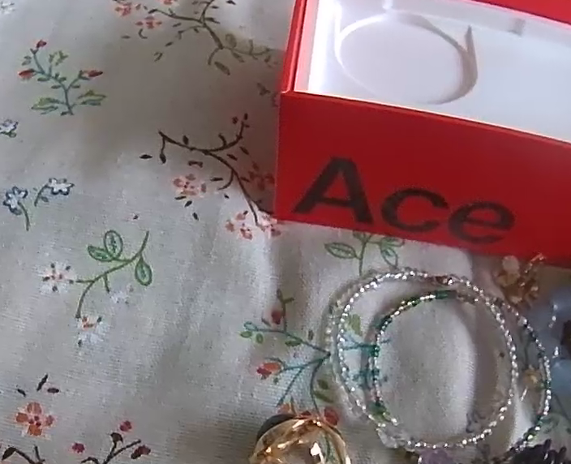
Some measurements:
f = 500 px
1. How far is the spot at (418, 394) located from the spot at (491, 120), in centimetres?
About 9.5 cm
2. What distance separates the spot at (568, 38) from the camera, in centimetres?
About 21.7 cm
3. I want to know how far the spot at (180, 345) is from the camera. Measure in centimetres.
About 17.2 cm
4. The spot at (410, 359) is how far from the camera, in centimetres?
About 17.9 cm
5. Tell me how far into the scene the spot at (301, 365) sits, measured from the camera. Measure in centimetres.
About 17.2 cm
